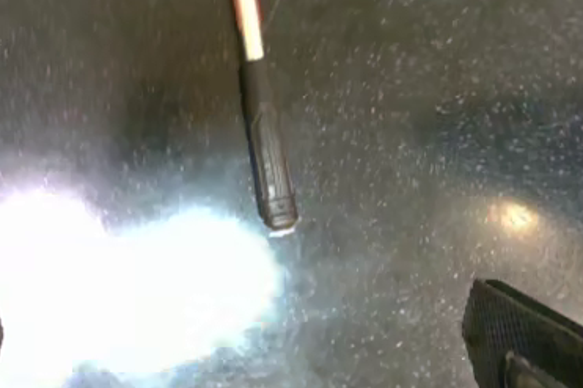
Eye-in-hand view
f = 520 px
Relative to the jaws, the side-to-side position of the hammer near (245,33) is 0.1 inches to the right.
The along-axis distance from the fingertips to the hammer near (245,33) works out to 6.8 inches.
